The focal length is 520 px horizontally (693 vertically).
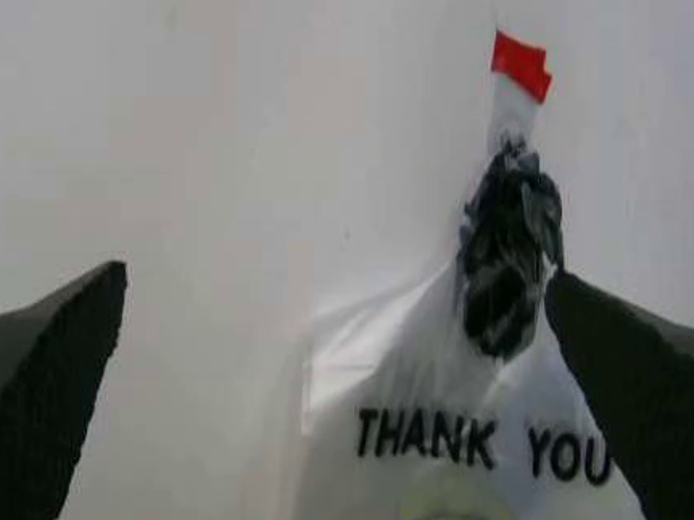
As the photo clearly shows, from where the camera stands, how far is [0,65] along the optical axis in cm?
32.4

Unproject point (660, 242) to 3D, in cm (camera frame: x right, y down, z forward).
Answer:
(29.3, -1.2, 53.0)

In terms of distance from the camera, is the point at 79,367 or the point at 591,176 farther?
the point at 591,176

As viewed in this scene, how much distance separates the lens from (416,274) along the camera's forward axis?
442 mm

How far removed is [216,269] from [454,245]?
196 millimetres

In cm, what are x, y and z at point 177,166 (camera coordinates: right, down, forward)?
(-12.2, -5.1, 36.9)

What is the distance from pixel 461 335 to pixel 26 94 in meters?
0.349

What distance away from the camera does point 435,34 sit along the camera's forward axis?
1.411ft

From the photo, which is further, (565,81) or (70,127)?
(565,81)

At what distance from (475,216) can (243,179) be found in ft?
0.616

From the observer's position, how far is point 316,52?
1.304 ft

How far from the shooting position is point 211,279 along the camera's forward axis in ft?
1.259

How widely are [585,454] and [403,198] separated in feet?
0.739

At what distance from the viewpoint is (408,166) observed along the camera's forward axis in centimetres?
43.2

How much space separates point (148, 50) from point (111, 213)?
90mm

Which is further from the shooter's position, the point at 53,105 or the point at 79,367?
the point at 53,105

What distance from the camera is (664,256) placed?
533 millimetres

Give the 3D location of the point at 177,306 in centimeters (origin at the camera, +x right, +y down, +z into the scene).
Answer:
(-12.6, 2.6, 37.7)

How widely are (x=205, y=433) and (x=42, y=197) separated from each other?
0.175 metres

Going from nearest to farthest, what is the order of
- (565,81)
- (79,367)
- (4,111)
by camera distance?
1. (79,367)
2. (4,111)
3. (565,81)

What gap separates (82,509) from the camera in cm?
36.5

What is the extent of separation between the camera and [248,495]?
40.8cm

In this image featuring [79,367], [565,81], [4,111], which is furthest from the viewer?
[565,81]
